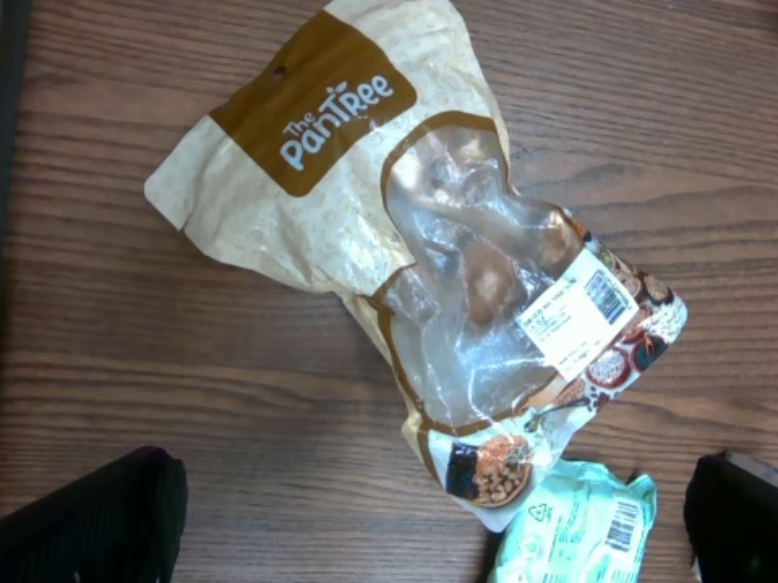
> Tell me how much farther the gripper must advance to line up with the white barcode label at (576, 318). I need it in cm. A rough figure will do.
13 centimeters.
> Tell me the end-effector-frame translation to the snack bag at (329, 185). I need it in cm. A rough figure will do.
Left by 4 centimeters; up by 2 centimeters; forward by 13 centimeters.
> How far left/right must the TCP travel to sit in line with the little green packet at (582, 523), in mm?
Right by 75 millimeters.
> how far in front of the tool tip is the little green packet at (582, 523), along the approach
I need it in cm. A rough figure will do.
11 centimeters.
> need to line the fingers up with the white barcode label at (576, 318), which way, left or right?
Right.
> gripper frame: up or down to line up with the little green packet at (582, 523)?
Down.
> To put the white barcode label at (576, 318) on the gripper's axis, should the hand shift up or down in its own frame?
Down.
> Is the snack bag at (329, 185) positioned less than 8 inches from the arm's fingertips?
Yes.
